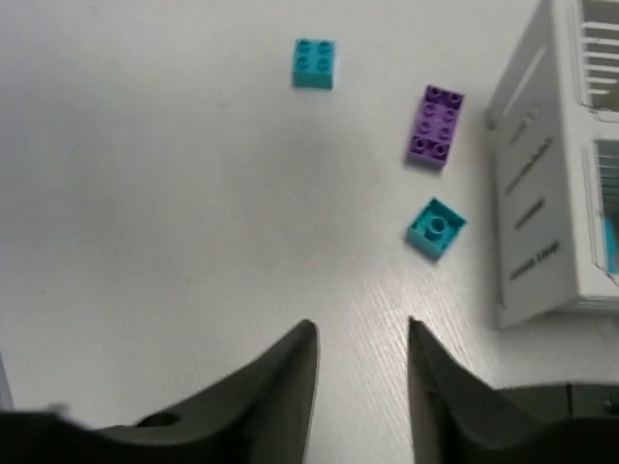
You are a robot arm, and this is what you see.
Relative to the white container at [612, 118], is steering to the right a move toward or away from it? toward
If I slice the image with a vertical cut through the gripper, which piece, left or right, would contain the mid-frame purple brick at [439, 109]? right
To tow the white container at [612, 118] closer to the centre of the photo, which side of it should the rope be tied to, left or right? left
